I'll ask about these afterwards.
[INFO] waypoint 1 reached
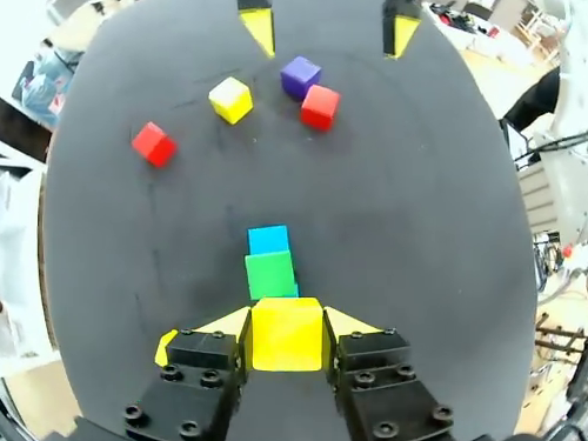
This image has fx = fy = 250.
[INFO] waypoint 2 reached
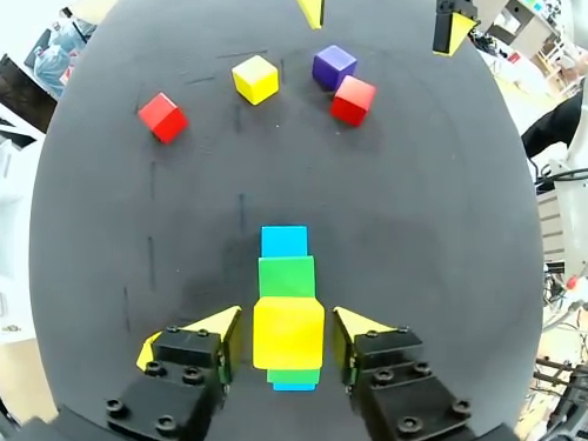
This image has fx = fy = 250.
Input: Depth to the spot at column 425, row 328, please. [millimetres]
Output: about 186 mm
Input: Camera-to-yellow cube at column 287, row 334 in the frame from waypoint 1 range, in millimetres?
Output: about 99 mm
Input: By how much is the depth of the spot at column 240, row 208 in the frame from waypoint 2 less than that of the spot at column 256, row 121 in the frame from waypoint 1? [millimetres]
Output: 46 mm
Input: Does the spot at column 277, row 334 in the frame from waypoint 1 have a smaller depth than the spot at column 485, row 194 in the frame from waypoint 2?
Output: yes
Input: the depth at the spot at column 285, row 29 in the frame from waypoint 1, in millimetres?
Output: about 273 mm
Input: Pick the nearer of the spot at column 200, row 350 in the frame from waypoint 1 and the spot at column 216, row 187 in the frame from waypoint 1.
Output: the spot at column 200, row 350 in the frame from waypoint 1
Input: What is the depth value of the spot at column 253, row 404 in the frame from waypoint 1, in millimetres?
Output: about 195 mm
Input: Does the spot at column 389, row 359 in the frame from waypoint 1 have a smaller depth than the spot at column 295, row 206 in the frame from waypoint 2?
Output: yes
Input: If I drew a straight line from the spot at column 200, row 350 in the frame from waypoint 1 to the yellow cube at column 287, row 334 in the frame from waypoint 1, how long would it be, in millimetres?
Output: about 44 mm
